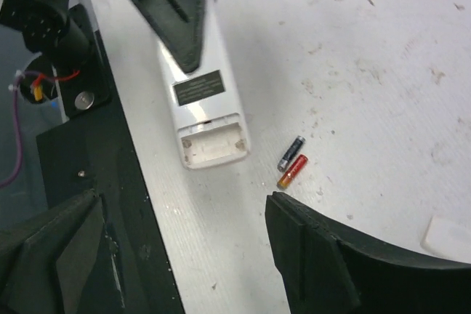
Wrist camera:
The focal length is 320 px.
Suppose the picture were reflected as in a mirror. Where would the reddish battery at (299, 163) sit relative to the gripper, right or left?
Left.

To place a caption next to the reddish battery at (299, 163) outside the gap between the reddish battery at (299, 163) and the gripper, should it sit to the right or left of the reddish battery at (299, 163)?
Right.

